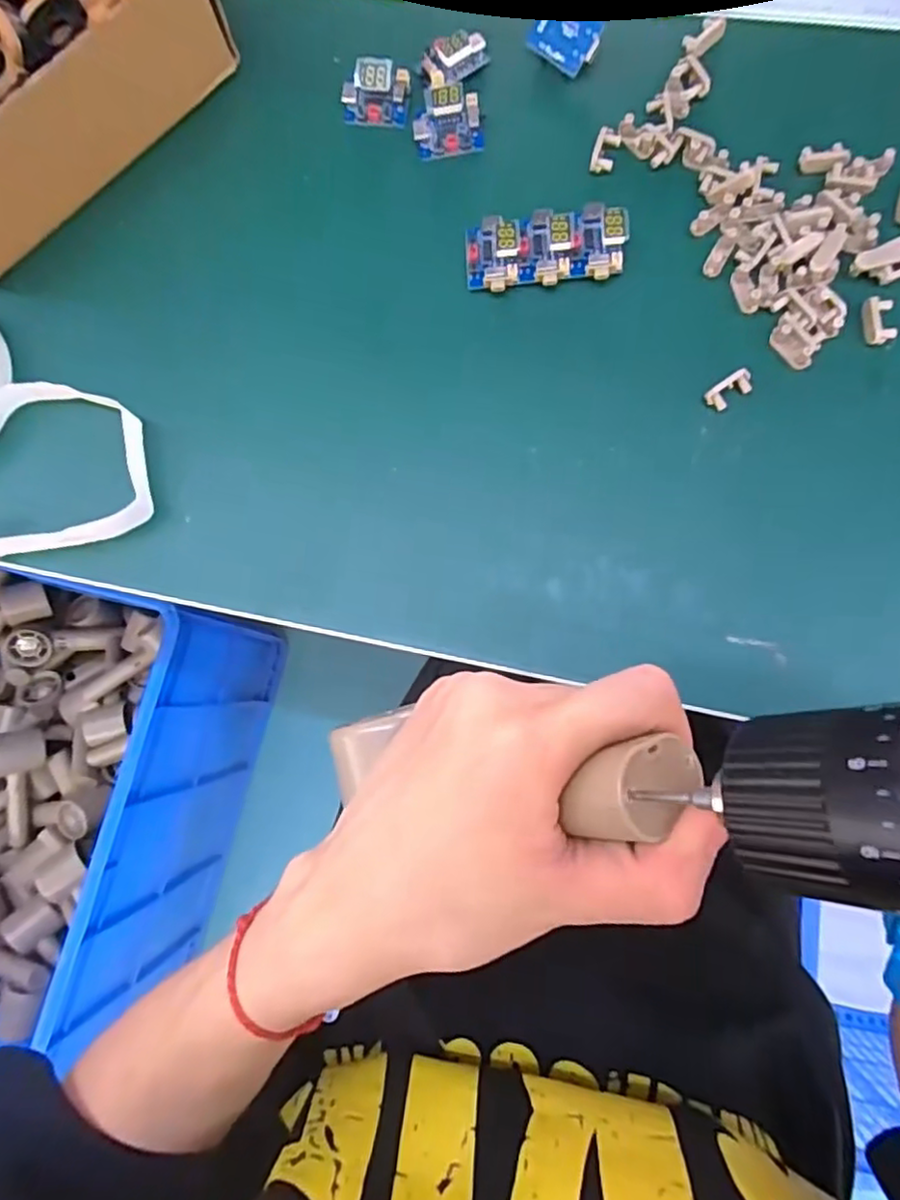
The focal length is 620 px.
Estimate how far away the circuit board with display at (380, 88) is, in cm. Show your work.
Opposite edges: (374, 57), (374, 127)
Actual size: about 3.2 cm
Size in the image = 127 - 57 = 70 px
Depth = focal length * actual size / size in the image = 620 * 3.2 / 70 = 28.3 cm
